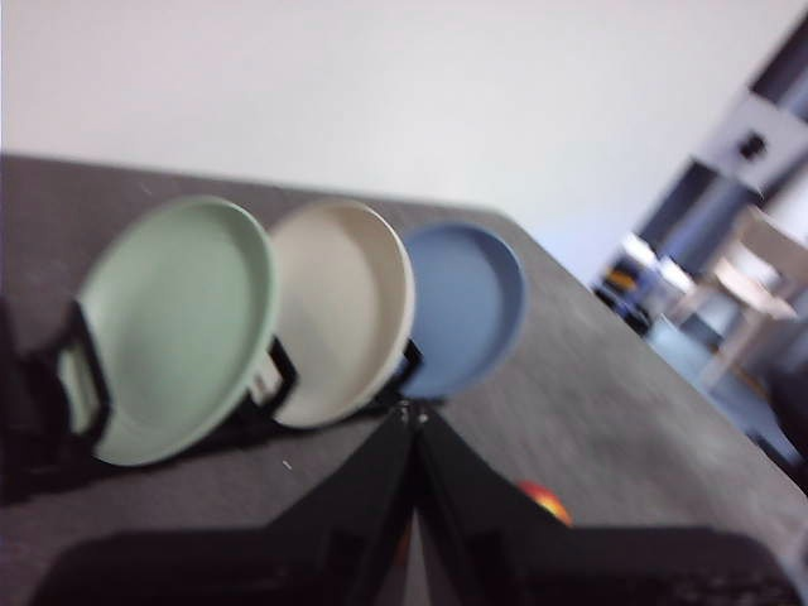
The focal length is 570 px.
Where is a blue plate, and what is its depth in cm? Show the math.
Position in the image: (470, 278)
Edge pixels: (463, 387), (466, 223)
Apparent span = √((466 − 463)² + (387 − 223)²) = 164 px
Real span ≈ 17.7 cm
Distance from the camera = focal length × real span / apparent span = 570 × 17.7 / 164 = 61.5 cm
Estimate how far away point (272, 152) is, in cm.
82.4
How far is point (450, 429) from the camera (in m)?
0.112
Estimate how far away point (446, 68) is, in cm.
88.5
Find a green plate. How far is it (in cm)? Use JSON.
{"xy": [178, 299], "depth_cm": 44.0}
